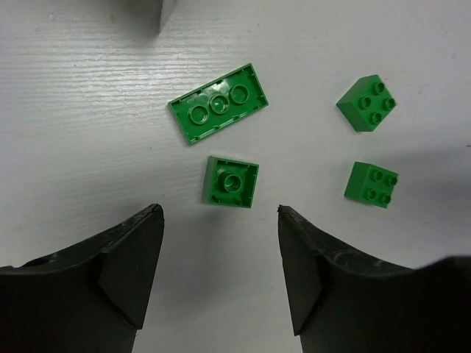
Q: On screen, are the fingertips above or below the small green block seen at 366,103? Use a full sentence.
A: The fingertips appear below the small green block seen at 366,103 in the image.
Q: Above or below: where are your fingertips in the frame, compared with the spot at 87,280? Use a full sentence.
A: In the frame, the fingertips are above the spot at 87,280.
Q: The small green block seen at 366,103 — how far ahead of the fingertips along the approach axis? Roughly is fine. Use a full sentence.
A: The forward offset of the small green block seen at 366,103 from the gripper's fingertips along the approach axis is 11 centimetres.
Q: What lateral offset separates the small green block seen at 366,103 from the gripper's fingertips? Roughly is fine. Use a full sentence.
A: Centering the tool tip on the small green block seen at 366,103 calls for a sideways translation of 11 centimetres right.
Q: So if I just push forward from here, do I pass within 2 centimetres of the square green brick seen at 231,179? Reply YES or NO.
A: NO
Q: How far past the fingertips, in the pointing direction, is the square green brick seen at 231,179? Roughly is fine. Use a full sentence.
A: Moving straight along its axis, the tool tip reaches the level of the square green brick seen at 231,179 after 5 centimetres.
